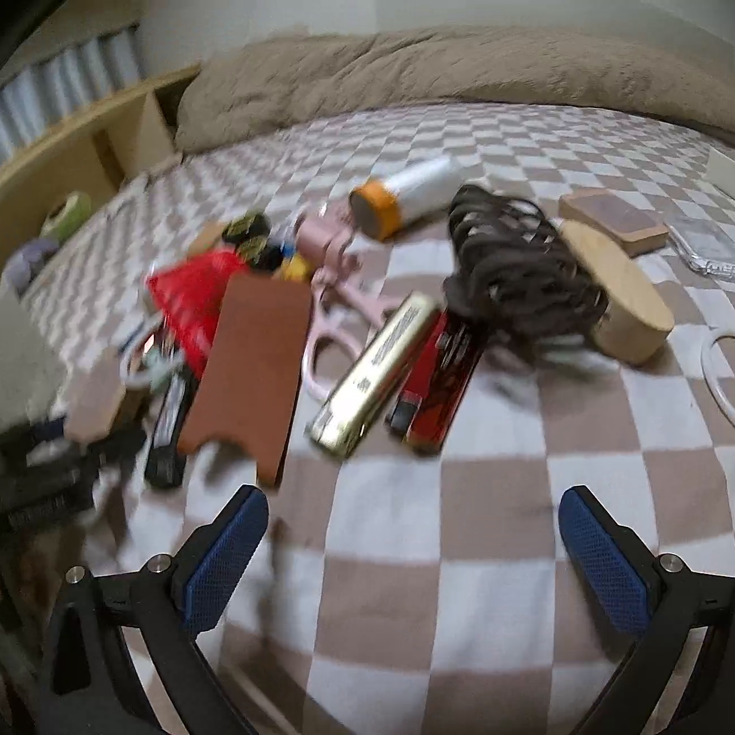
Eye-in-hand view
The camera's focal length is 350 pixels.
(1) Give me the range from the camera to the gold lighter at (341, 424).
a: 4.3 centimetres b: 7.5 centimetres c: 13.2 centimetres d: 23.0 centimetres
Solution: c: 13.2 centimetres
(2) The gold lighter at (341, 424): how wide (cm)?
Solution: 1.9 centimetres
